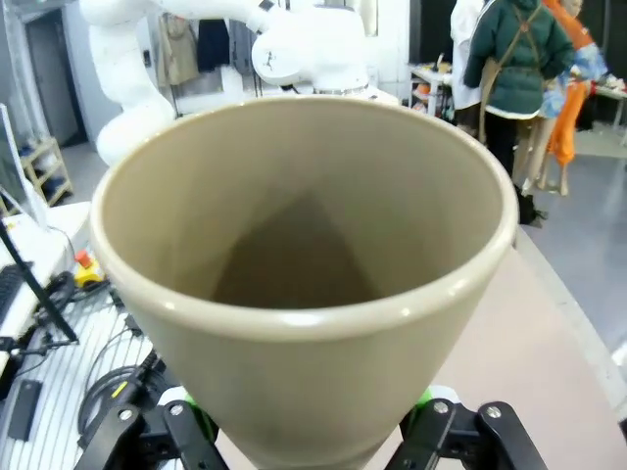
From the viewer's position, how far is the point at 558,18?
49.56 inches

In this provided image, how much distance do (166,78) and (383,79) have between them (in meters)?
2.390

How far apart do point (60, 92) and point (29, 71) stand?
2.908ft

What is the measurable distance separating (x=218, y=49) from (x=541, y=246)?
11.363 feet

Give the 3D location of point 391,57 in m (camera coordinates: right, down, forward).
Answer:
(0.857, -2.150, 3.547)

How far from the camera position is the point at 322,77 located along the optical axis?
1.536ft

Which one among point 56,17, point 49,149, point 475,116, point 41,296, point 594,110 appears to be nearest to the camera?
point 41,296

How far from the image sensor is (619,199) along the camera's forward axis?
91.40 inches

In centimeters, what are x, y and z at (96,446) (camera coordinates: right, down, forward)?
(-5.8, 5.3, 7.2)

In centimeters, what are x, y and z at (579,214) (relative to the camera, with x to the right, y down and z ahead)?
(198.4, -25.4, 215.1)

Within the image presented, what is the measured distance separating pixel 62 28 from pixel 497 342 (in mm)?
5421

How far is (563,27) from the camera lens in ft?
4.119

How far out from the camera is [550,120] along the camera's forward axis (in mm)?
1713

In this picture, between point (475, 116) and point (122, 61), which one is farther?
point (475, 116)

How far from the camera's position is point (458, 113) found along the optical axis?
2.119 meters

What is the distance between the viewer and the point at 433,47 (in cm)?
351.6

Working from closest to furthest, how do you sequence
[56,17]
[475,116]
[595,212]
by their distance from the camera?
[475,116]
[595,212]
[56,17]

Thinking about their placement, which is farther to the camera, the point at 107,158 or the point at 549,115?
the point at 549,115

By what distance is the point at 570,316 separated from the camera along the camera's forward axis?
4.822 ft

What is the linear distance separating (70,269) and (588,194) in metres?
3.433

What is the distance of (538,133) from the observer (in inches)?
71.26

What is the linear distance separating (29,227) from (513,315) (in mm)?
1394

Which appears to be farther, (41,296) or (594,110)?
(594,110)
